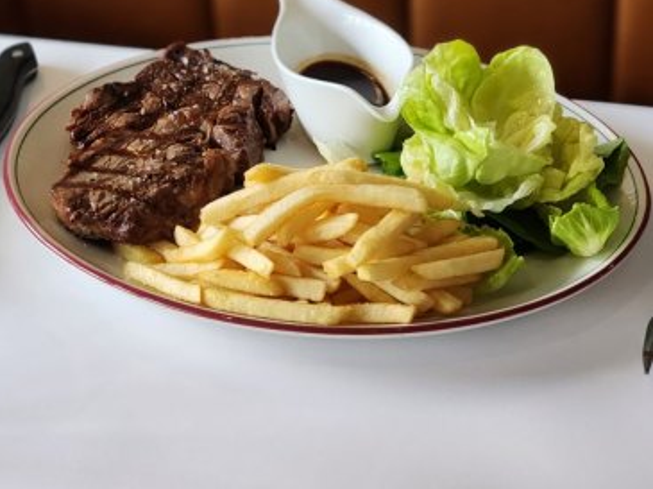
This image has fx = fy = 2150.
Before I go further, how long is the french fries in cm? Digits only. 15.5
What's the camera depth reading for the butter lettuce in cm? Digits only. 91.8
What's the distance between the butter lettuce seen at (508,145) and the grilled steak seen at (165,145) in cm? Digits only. 15.8
